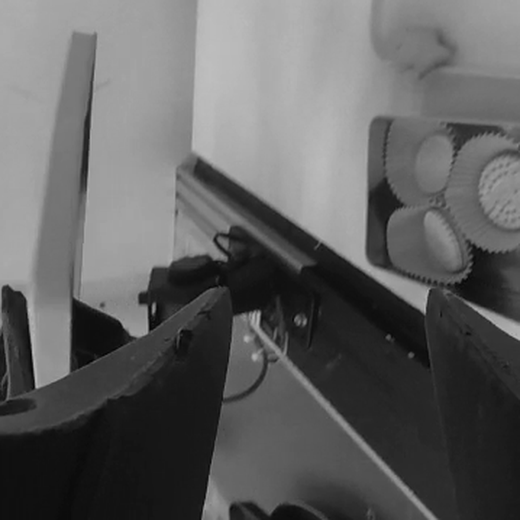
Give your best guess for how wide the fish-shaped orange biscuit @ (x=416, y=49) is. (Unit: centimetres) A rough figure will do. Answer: 4 centimetres.
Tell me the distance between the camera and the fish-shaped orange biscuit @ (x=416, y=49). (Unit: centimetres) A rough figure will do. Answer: 41 centimetres.
